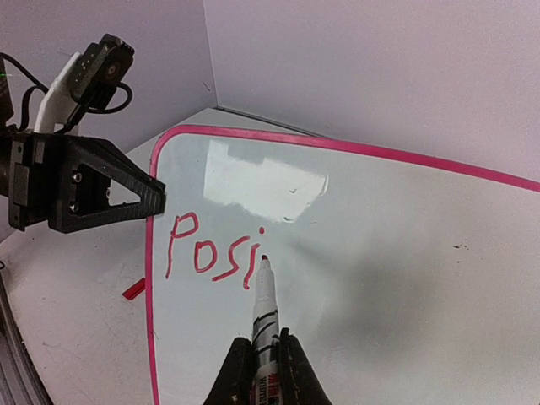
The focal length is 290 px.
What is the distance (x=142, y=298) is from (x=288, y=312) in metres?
0.28

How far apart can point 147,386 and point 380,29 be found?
0.69 metres

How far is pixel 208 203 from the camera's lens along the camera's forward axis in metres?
0.18

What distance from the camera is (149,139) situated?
72.6cm

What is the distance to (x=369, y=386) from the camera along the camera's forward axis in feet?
0.51

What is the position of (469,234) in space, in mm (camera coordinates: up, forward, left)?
(-17, 132, -114)

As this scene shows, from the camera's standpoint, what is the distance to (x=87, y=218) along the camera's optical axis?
17.0cm

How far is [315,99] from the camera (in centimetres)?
66.8

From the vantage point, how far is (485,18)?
1.030 feet

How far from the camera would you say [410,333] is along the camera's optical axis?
0.15 metres

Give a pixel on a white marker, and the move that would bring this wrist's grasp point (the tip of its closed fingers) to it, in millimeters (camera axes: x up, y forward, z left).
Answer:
(265, 309), offset (11, 13, 2)

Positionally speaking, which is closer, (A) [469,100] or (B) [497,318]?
(B) [497,318]

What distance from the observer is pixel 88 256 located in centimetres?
43.2

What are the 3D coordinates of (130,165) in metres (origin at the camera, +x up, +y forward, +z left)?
(0.027, 0.188, 0.093)

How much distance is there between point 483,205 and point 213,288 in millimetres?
172

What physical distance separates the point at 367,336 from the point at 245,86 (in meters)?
0.77

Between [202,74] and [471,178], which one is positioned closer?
[471,178]

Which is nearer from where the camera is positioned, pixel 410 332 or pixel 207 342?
pixel 410 332
